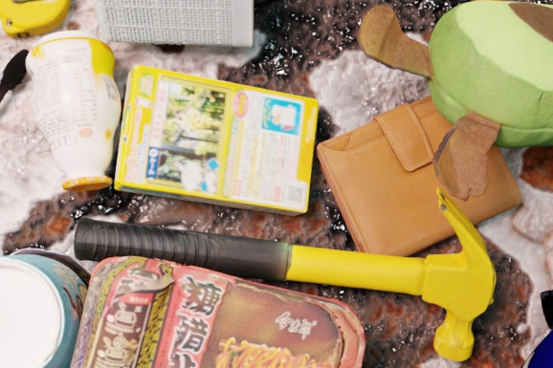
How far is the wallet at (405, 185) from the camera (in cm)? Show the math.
Opposite edges: (344, 221), (499, 148)
Physical size ≈ 13.0 cm
Apparent size = √((499 − 344)² + (221 − 148)²) = 171 px
Focal length ≈ 880 px
Distance = focal length × physical size / apparent size = 880 × 13.0 / 171 = 66.9 cm
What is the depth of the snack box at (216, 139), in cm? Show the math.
Opposite edges: (119, 128), (314, 155)
Physical size ≈ 14.2 cm
Apparent size = √((314 − 119)² + (155 − 128)²) = 197 px
Distance = focal length × physical size / apparent size = 880 × 14.2 / 197 = 63.4 cm
